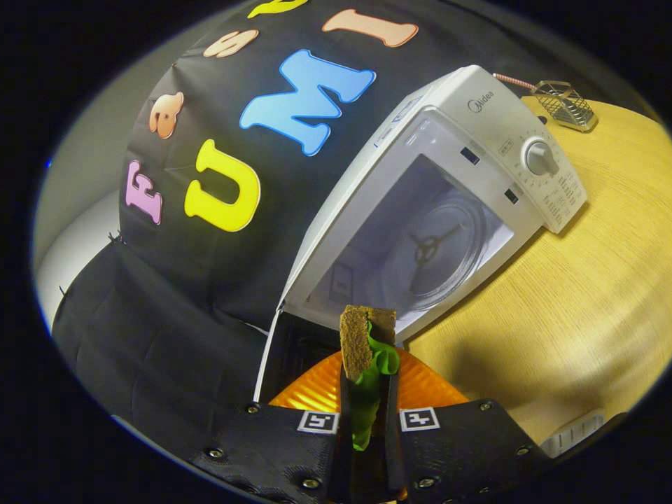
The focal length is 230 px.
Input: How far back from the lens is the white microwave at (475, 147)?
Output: 15.4 cm
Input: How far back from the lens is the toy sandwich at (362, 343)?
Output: 11.4 cm
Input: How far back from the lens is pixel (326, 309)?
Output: 31.6 cm
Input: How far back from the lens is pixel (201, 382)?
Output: 65.0 cm
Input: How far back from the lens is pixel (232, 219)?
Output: 75.7 cm
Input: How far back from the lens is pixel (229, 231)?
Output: 78.2 cm
